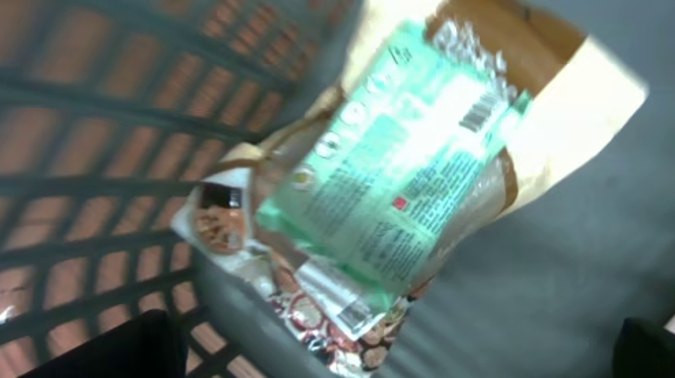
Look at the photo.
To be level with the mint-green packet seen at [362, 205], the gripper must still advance 4.2 inches.
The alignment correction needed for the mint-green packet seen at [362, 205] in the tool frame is 0.5 inches left and 1.1 inches down.
